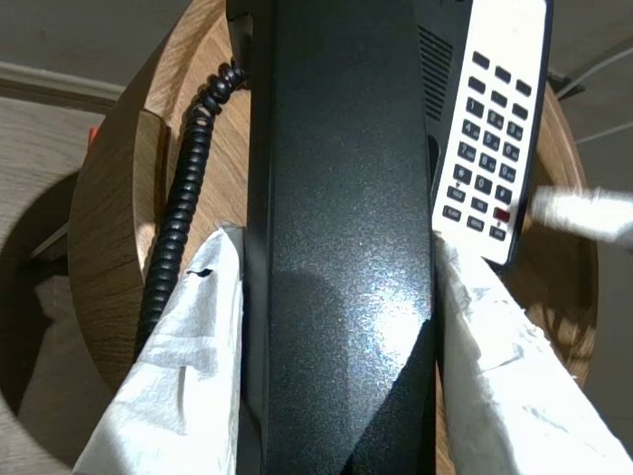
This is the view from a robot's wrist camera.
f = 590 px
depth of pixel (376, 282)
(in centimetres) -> ~9.8 centimetres
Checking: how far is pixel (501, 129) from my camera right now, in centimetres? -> ~39.7 centimetres
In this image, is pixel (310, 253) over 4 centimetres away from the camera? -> yes
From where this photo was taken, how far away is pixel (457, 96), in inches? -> ~14.9 inches
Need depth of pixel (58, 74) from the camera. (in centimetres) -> ~76.8 centimetres
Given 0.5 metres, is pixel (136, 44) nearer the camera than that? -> no
